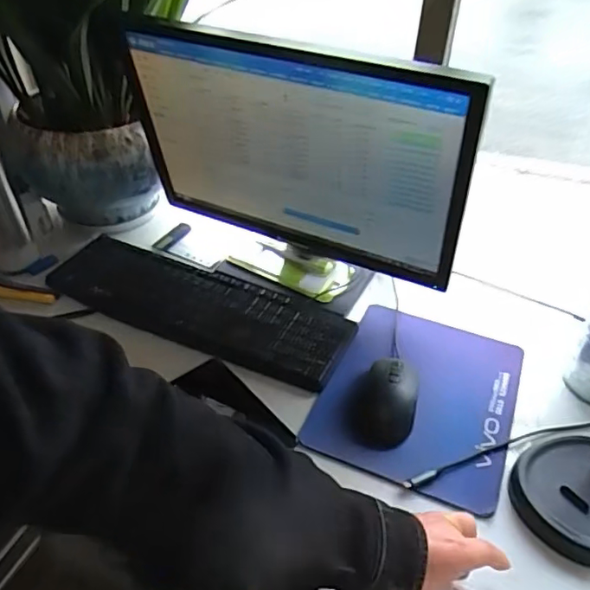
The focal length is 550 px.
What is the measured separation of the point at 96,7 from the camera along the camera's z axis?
2.078 feet

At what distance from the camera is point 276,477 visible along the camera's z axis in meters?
0.378

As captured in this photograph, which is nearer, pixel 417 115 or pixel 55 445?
pixel 55 445

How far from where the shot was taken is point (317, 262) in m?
0.806

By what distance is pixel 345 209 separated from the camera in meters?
0.686

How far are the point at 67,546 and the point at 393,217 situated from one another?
1040 mm

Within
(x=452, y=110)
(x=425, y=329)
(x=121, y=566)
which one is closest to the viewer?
(x=452, y=110)

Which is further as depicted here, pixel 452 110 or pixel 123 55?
pixel 123 55

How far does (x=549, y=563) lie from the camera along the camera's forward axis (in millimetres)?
503

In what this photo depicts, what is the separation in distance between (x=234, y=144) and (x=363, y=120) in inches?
7.68

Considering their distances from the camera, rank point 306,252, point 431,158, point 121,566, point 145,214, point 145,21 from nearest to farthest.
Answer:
point 431,158
point 145,21
point 306,252
point 145,214
point 121,566

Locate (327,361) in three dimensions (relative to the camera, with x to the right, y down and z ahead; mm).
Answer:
(39, 79, 659)

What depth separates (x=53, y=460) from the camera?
283mm

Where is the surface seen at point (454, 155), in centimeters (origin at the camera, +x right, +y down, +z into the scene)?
(16.1, -14.1, 55.7)

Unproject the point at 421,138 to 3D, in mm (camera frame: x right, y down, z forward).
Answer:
(127, -157, 555)

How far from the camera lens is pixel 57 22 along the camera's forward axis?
66.9 centimetres

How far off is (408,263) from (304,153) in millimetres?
190

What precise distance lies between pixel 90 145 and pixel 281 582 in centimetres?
84.2

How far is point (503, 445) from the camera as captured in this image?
0.591 m

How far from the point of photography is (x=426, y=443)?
587 mm

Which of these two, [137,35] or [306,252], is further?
[306,252]

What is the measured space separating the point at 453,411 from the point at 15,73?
0.756 m

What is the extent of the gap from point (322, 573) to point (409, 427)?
232mm
